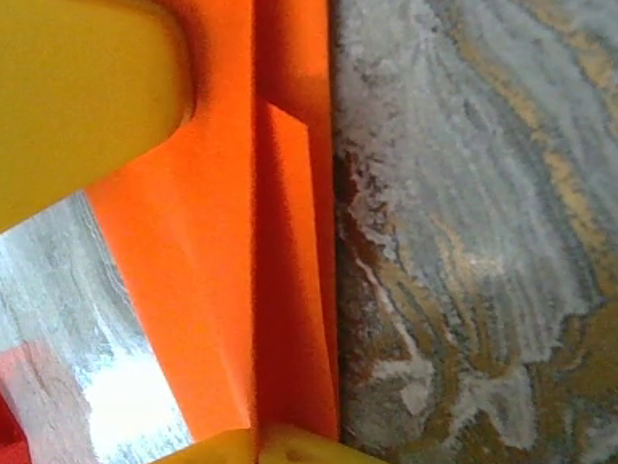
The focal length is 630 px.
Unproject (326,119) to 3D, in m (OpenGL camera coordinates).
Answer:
(0.002, 0.012, -0.069)

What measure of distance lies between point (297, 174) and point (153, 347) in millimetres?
63

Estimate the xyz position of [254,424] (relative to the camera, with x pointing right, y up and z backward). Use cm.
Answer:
(-0.8, -2.7, -8.8)

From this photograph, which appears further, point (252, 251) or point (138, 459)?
point (138, 459)

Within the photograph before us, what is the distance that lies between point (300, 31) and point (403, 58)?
0.041 ft

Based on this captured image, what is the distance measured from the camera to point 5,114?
0.064 m

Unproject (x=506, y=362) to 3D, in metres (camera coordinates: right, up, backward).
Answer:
(0.019, -0.012, -0.062)

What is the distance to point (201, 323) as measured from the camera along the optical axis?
0.102 meters

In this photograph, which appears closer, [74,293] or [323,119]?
[323,119]

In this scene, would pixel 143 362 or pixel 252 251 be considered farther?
pixel 143 362

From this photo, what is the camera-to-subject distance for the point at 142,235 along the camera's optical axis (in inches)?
4.37

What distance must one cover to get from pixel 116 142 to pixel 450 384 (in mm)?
47

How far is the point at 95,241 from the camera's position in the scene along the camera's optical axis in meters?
0.136

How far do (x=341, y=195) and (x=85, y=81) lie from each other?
32 millimetres

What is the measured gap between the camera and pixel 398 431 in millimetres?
76

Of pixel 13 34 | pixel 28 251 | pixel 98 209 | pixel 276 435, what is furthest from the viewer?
pixel 28 251

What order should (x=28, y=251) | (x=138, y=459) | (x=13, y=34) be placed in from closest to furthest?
(x=13, y=34)
(x=138, y=459)
(x=28, y=251)

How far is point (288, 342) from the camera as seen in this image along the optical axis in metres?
0.083

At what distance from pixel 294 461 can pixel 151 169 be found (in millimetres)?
49

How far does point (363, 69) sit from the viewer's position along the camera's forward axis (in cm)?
6.5

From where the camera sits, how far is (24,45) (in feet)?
0.209

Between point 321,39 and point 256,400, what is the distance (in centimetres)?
5.1

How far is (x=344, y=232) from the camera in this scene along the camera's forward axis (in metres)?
0.074
